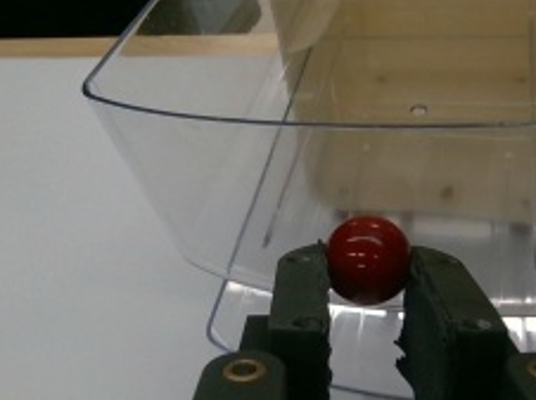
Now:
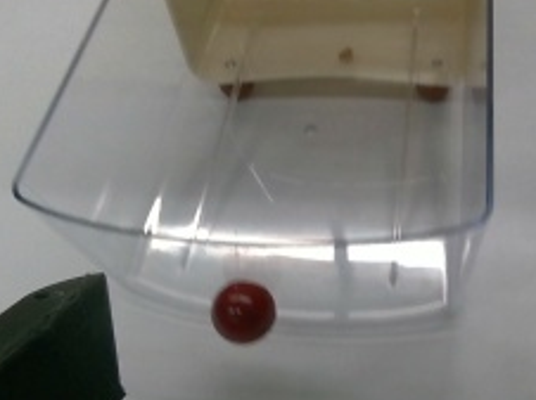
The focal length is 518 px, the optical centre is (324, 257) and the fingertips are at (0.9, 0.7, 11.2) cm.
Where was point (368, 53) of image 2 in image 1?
[467, 191]
